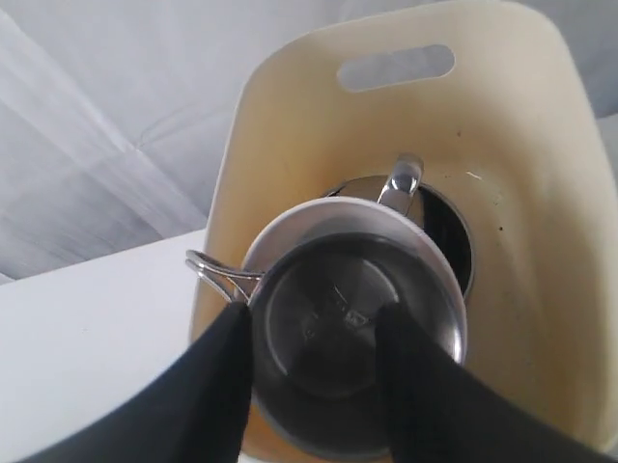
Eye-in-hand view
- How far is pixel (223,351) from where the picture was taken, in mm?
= 90
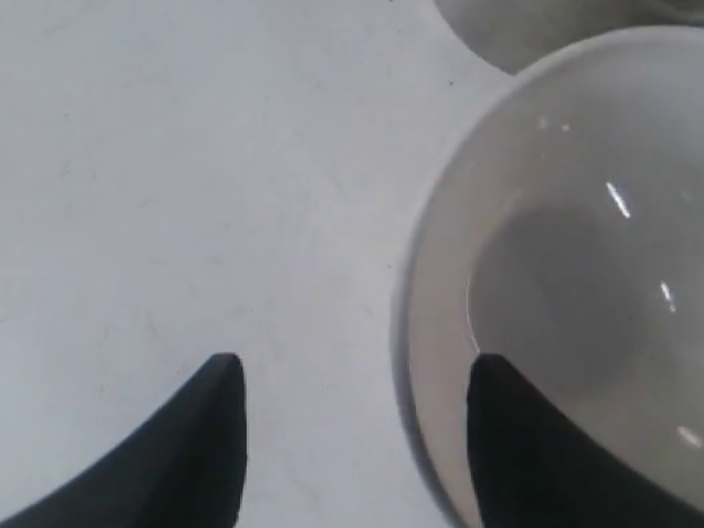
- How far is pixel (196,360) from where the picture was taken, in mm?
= 152
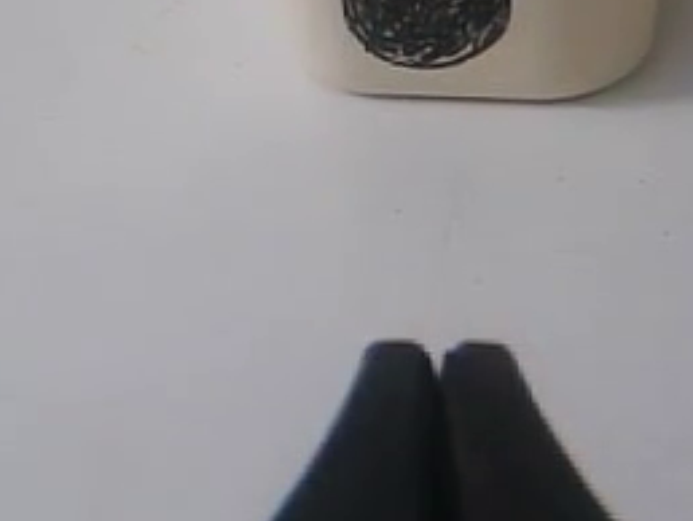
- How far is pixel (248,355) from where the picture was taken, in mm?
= 419
